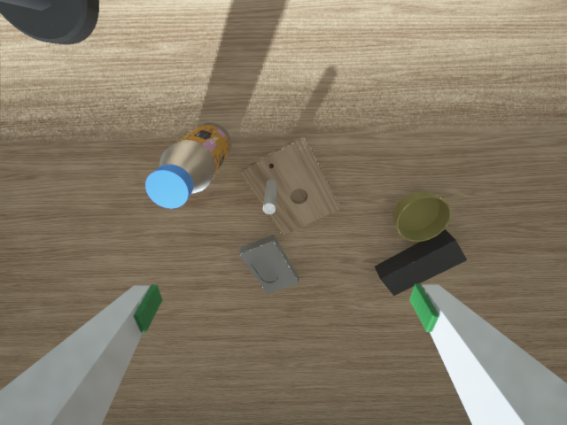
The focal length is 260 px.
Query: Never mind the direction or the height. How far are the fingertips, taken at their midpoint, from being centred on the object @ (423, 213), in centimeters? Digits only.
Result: 20.3
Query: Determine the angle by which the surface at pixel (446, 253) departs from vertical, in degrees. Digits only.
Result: 90
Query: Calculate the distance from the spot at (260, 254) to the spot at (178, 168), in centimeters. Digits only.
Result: 20.9
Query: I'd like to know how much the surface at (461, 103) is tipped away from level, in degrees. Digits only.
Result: 0
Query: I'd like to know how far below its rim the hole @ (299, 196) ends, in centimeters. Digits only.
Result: 0.9
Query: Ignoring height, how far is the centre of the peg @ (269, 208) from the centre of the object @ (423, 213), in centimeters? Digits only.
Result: 20.2
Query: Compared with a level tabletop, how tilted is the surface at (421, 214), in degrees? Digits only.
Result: 0
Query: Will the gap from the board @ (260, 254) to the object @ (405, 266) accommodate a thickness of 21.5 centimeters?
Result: no
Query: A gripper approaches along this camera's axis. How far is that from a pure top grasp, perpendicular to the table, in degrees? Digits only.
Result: 29
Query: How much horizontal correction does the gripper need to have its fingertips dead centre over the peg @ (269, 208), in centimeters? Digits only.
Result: 4.5
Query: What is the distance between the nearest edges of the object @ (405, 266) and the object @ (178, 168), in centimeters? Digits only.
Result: 27.4
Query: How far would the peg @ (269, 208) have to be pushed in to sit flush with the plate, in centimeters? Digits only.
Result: 6.5
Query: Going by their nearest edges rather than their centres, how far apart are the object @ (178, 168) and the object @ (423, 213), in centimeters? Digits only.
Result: 22.6
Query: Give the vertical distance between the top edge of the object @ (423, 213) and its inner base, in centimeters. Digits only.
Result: 1.9
